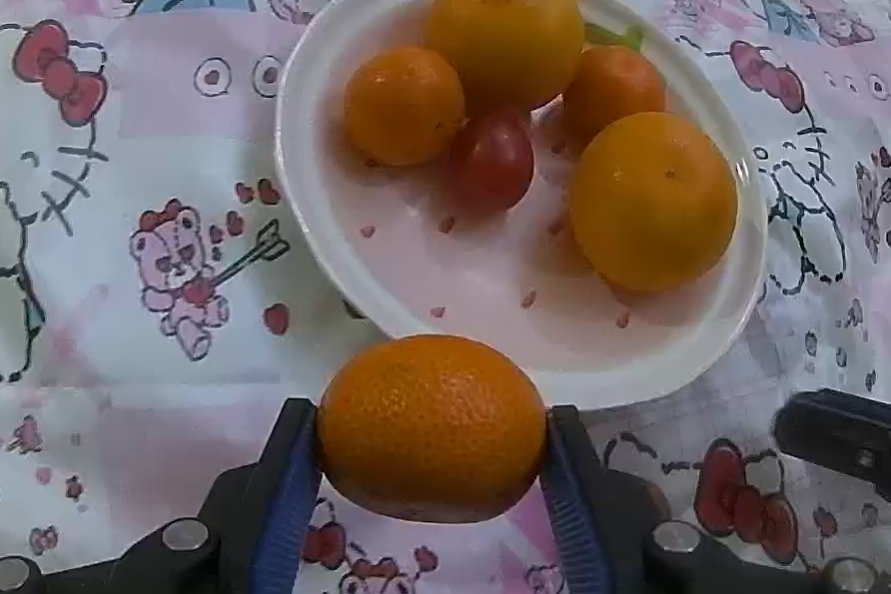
closer one (the red tomato at column 492, row 158, the mandarin at column 431, row 427) = the mandarin
est. distance the pink cartoon-print cloth at column 46, row 183 to the mandarin at column 431, row 427 = 6 in
Distance (the red tomato at column 492, row 158, the white plate at column 635, row 367) = 3 in
